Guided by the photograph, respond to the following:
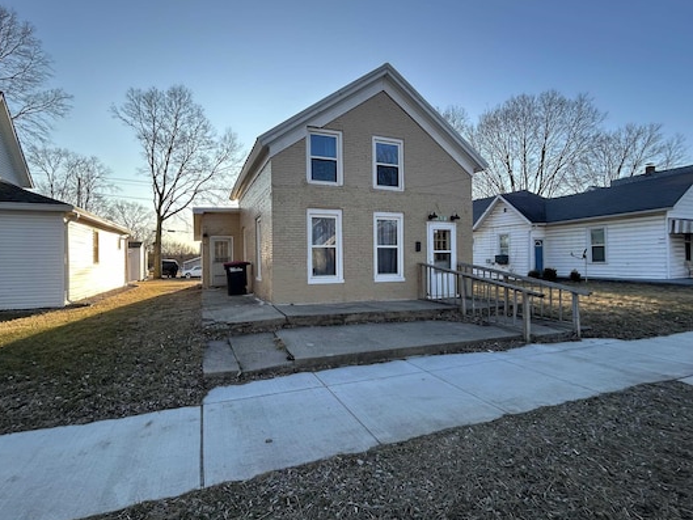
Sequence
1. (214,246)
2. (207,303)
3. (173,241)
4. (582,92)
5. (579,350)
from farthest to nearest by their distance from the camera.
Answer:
(173,241) → (582,92) → (214,246) → (207,303) → (579,350)

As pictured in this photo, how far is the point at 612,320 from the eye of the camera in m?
8.80

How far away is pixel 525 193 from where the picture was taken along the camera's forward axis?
77.6ft

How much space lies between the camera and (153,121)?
27663mm

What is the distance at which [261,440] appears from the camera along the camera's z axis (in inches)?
124

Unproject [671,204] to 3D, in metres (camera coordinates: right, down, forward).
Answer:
(14.71, -2.55, 16.37)

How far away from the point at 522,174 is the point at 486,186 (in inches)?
123

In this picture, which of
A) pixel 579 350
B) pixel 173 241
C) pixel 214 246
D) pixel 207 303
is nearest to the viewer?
pixel 579 350

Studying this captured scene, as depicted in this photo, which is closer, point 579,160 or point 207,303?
point 207,303

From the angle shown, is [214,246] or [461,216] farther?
[214,246]

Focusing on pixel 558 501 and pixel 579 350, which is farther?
pixel 579 350

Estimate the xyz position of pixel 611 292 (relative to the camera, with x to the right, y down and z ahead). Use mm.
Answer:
(10281, 1255, 13933)

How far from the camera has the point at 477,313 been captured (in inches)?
346

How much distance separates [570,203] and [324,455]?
2365 centimetres

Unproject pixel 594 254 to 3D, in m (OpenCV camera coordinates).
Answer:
(13.50, -0.33, 19.48)

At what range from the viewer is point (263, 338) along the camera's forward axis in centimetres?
633

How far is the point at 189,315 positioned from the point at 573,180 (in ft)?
117

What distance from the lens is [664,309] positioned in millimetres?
10132

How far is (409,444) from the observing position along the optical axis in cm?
312

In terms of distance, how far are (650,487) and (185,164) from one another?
109ft

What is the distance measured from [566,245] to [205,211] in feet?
66.1

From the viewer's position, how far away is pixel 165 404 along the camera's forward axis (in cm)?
392

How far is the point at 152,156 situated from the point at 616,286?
33.2 metres
